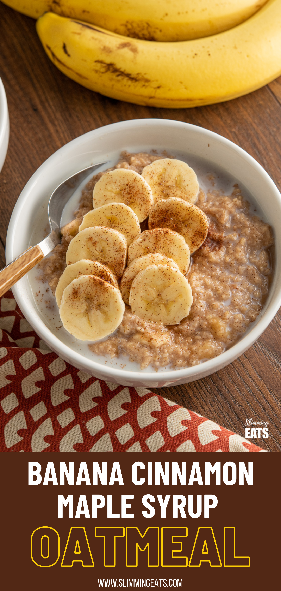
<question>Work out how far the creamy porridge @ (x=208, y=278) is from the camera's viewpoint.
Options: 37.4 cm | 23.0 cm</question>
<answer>37.4 cm</answer>
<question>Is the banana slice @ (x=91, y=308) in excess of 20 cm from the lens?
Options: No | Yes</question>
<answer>Yes</answer>
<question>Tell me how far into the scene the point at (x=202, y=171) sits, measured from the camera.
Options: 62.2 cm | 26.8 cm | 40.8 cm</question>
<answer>40.8 cm</answer>
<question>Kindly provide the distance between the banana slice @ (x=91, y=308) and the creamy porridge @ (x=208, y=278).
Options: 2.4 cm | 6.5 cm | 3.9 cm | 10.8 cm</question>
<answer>6.5 cm</answer>
